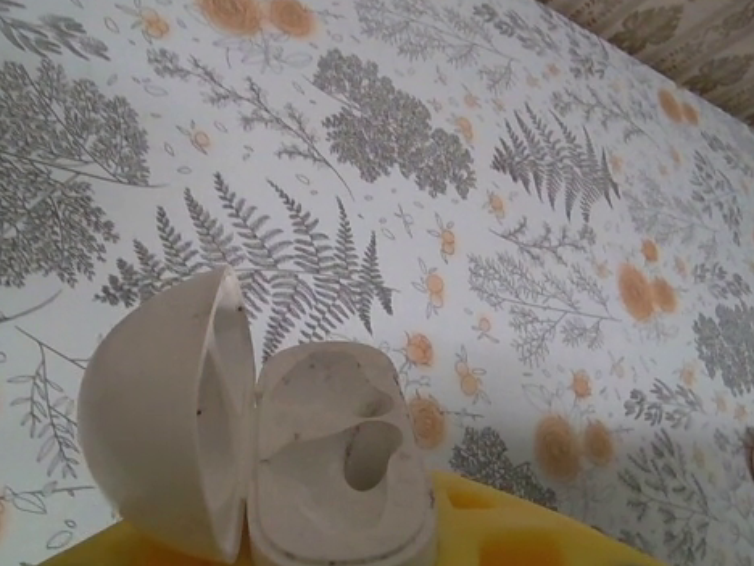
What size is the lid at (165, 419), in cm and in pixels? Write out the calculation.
True span ≈ 2.9 cm
Opposite edges: (163, 542), (169, 289)
Span in pixels = √((169 − 163)² + (542 − 289)²) = 253 px
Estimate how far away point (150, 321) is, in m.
0.071
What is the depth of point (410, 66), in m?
0.428
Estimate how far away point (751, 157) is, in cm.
72.7
